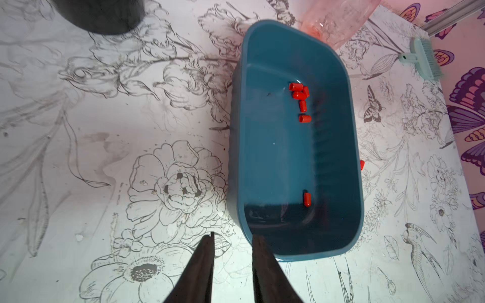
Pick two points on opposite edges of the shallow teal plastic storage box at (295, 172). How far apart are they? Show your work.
Physical span ≈ 23.8 cm
Opposite edges: (295, 29), (295, 260)
Span in pixels = 260 - 29 = 231 px
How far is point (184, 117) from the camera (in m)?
0.207
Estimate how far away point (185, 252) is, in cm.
18.2
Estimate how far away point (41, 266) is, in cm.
14.1
